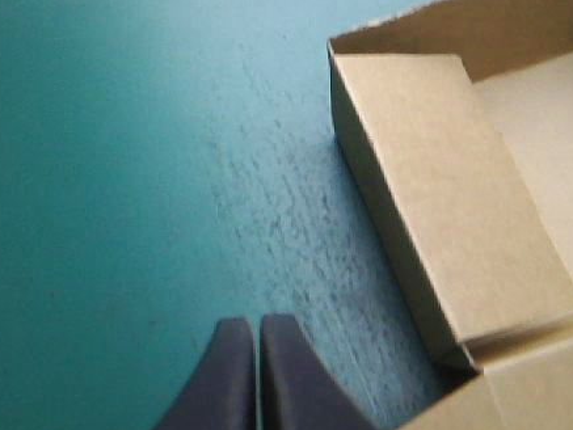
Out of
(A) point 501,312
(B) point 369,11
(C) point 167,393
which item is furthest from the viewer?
(B) point 369,11

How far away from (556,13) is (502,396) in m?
0.249

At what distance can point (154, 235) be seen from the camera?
466 millimetres

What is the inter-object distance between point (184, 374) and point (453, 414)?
0.184m

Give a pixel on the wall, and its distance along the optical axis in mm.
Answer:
[451,219], 356 mm

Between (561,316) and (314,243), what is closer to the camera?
(561,316)

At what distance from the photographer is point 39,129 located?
506mm

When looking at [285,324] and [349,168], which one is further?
[349,168]

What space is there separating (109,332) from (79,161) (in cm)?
13.7

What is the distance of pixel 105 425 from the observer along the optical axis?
0.425 metres

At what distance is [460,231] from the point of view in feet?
1.166

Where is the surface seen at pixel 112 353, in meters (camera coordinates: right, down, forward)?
(-0.119, 0.094, 0.440)

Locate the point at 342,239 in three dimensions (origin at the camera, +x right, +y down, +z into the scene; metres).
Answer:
(0.039, 0.017, 0.452)

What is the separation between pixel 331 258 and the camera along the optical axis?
449mm

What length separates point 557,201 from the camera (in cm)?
44.7

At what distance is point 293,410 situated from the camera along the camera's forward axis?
8.5 cm

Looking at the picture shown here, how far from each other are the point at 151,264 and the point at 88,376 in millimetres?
86

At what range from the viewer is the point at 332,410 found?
0.085 meters
